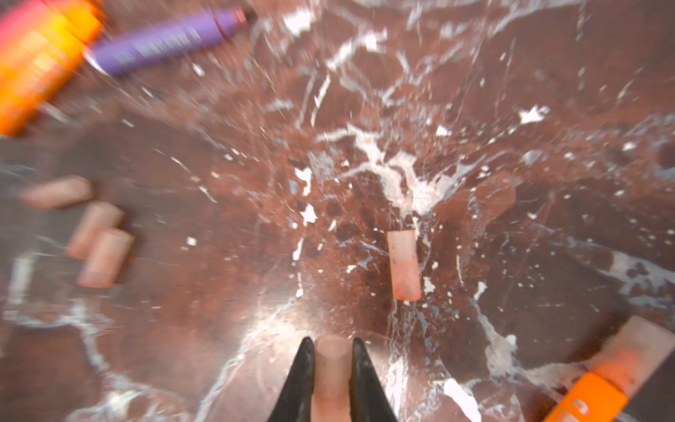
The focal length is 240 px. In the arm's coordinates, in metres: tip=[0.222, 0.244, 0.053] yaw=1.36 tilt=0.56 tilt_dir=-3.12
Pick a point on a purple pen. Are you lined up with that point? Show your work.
Purple pen: at (177, 37)
Where the gripper would land: (326, 348)
Error right in the image ≈ -0.109 m
Error up in the image ≈ 0.168 m
Image right, in the arm's axes = (cos(yaw), sin(yaw)) = (cos(1.36), sin(1.36)) = (0.209, 0.978)
Image up, in the arm's axes = (-sin(yaw), cos(yaw)) = (-0.978, 0.209)
Move = error right · image right + error up · image up = -0.109 · (0.209, 0.978) + 0.168 · (-0.978, 0.209) = (-0.187, -0.071) m
Target = tip + move = (0.222, 0.244) + (-0.187, -0.071) = (0.035, 0.173) m
Distance to move = √((-0.187)² + (-0.071)²) = 0.200 m
Lined up (within 0.02 m)? 0.200 ≥ 0.02, so no
